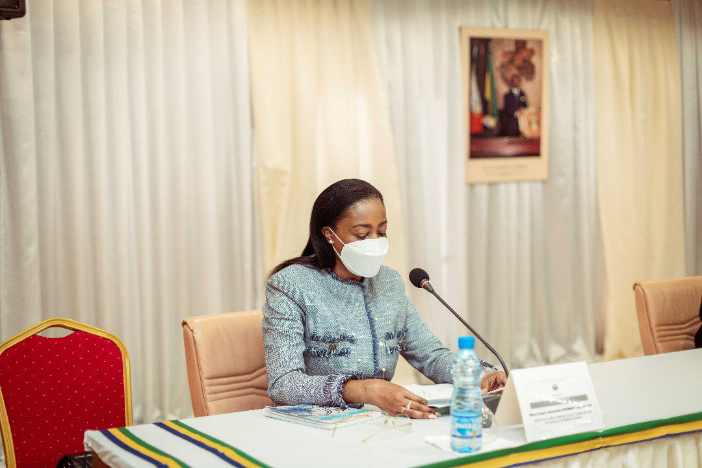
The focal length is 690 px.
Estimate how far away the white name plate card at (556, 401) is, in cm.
155.1
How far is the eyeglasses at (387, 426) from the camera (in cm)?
166.8
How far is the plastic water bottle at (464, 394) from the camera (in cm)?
148.9
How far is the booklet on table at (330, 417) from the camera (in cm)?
172.5
